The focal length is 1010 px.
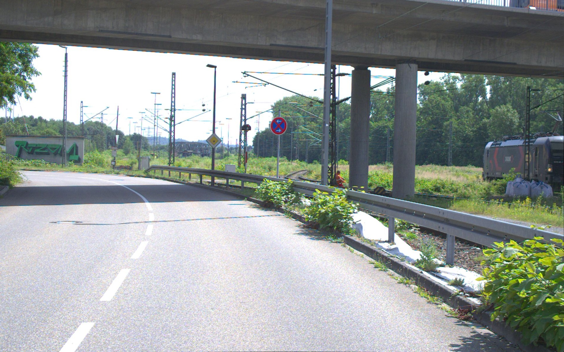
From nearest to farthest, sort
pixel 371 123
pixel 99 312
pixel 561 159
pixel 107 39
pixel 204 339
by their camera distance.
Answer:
1. pixel 204 339
2. pixel 99 312
3. pixel 107 39
4. pixel 371 123
5. pixel 561 159

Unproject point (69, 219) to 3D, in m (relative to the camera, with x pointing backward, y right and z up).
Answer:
(-24.02, -5.02, -1.12)

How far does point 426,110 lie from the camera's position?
4606 centimetres

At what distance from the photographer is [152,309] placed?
9993 mm

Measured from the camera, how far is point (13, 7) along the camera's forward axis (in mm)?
35672

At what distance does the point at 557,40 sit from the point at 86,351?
143 ft

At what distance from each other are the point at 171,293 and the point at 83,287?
1.27 m

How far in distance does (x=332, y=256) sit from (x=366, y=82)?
37.8 m

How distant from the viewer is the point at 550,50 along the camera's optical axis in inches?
1892

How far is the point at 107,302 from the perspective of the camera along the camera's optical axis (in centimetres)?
1048

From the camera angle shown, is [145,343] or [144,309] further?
[144,309]

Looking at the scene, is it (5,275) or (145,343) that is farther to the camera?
(5,275)

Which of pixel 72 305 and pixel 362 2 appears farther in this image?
pixel 362 2

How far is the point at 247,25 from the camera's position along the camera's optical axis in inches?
1603

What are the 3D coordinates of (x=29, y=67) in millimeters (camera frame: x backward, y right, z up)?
(-54803, -13633, 5665)

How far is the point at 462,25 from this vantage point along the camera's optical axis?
4399 cm

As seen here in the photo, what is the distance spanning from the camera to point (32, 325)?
29.8 feet

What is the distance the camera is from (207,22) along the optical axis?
1566 inches

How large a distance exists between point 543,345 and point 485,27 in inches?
1523

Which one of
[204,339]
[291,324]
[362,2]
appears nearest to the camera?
[204,339]

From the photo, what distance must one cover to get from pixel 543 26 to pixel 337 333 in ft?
126

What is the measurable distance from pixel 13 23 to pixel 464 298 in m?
28.9

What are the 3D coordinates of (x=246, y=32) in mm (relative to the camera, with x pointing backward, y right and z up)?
(-40681, -1366, 5621)
